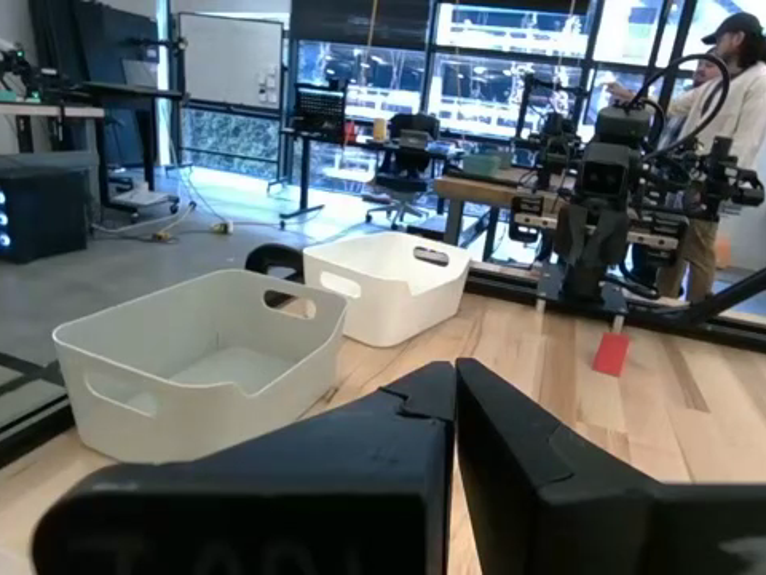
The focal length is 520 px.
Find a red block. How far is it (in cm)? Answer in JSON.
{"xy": [610, 360], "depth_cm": 57.5}
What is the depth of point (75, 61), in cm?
347.2
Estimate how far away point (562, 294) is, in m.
0.742
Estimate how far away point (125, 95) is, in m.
3.657
